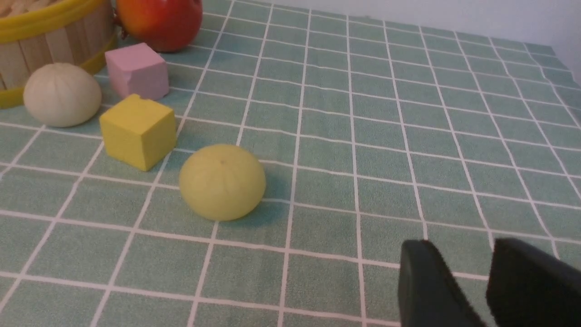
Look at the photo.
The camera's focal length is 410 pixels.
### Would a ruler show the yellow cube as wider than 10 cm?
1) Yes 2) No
2)

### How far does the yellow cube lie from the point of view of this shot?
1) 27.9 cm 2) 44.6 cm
1)

